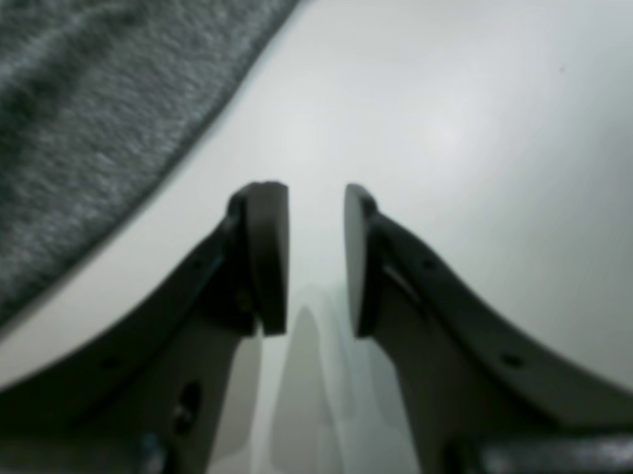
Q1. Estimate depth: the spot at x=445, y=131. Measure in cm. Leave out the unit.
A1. 18.7

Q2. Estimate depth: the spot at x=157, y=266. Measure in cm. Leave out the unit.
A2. 13.7

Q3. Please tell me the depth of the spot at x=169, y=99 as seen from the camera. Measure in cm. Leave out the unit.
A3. 15.8

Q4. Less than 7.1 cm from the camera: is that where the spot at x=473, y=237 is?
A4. No

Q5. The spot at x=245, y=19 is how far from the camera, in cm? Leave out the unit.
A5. 18.0

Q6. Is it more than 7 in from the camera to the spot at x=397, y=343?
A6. No

